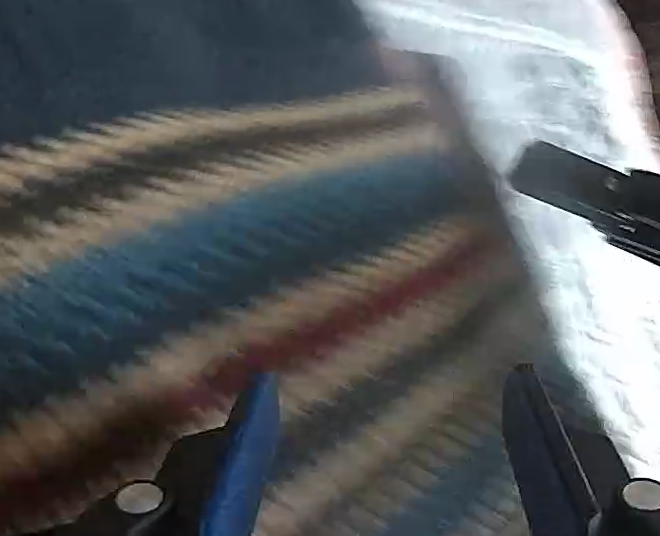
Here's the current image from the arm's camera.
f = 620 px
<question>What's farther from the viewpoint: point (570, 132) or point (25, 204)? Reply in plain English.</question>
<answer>Point (570, 132), it's more distant.</answer>
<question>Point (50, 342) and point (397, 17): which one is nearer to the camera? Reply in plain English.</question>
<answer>Point (50, 342) is closest.</answer>
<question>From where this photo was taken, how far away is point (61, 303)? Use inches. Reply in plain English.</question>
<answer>I'd say 5.1 inches.</answer>
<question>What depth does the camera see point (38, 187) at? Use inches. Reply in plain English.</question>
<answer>Looks like 5.2 inches.</answer>
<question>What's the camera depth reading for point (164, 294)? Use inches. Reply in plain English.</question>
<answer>It's 5.9 inches away.</answer>
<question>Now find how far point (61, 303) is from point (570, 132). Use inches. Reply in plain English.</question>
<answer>16.2 inches</answer>
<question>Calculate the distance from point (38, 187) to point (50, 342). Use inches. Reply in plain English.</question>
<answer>It comes to 1.4 inches.</answer>
